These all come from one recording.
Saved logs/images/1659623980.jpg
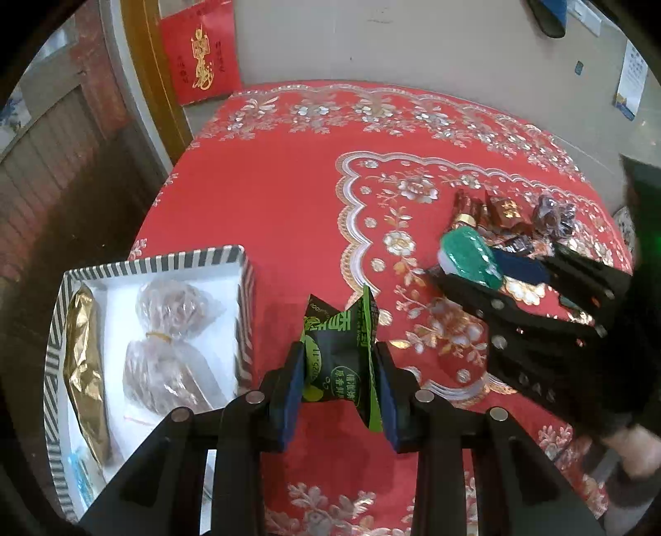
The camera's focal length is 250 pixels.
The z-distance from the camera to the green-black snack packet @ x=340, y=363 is 101 mm.
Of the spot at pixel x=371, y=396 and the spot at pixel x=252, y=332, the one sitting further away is the spot at pixel x=252, y=332.
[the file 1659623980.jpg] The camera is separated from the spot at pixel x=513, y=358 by 82 mm.
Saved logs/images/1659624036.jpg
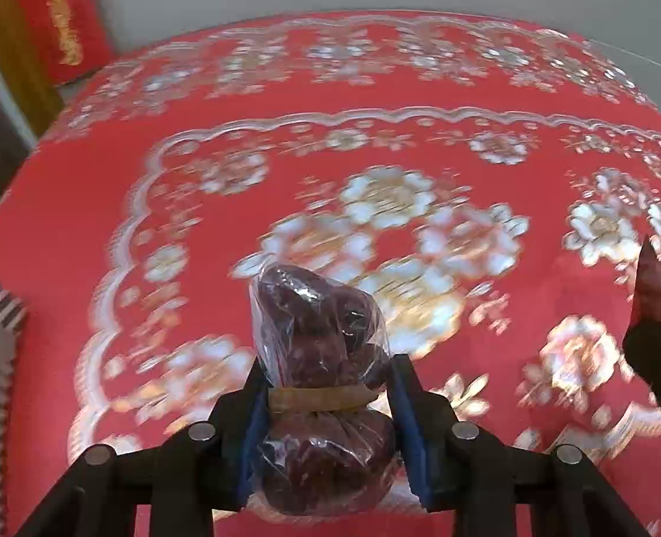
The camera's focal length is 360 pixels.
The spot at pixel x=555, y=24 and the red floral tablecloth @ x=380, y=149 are 523 mm apart.
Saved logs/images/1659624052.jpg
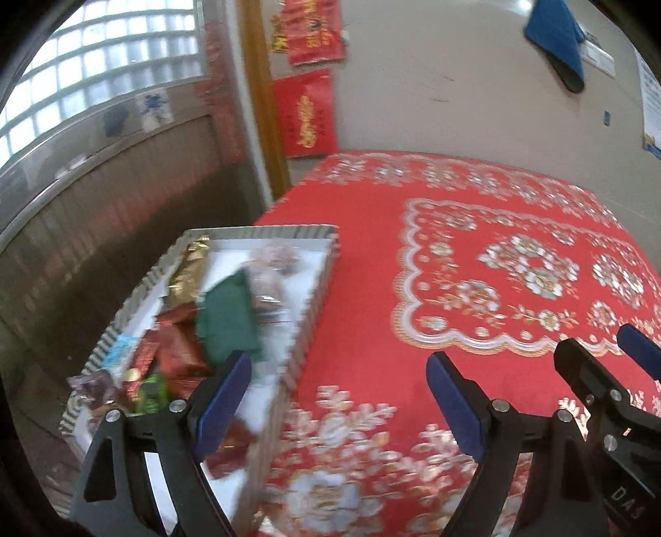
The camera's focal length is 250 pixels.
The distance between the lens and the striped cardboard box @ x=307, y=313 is 195 mm.
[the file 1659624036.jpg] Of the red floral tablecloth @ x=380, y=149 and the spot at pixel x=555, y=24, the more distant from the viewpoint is the spot at pixel x=555, y=24.
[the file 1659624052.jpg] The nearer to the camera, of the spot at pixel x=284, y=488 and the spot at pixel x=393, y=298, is the spot at pixel x=284, y=488.
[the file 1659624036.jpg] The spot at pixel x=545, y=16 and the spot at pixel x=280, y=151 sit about 555 mm from each other.
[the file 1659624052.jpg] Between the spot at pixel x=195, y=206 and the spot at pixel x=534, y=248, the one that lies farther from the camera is the spot at pixel x=195, y=206.
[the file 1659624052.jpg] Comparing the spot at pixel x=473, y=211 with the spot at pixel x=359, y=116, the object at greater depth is the spot at pixel x=359, y=116.
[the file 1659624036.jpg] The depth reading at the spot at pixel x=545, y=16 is 413 mm.
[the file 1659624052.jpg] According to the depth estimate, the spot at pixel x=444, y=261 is 269 mm from the camera.
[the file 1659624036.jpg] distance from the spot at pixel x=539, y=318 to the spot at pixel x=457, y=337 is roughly 51 mm
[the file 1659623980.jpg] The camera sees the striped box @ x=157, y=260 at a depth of 157 mm.
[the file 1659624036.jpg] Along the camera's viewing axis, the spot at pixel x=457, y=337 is 168 mm out.
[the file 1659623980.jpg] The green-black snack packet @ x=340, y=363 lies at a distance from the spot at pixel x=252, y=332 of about 96 mm.
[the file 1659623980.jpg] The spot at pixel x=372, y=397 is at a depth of 100 mm.
